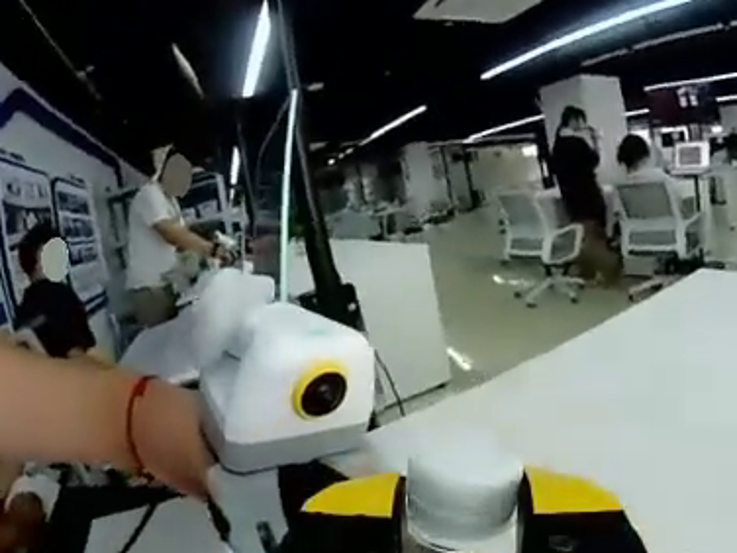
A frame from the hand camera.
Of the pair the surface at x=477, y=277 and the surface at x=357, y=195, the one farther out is the surface at x=357, y=195.
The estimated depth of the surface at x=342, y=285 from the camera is 57 cm.
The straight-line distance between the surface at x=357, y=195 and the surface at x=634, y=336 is 478 cm.
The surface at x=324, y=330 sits 17 cm from the camera.
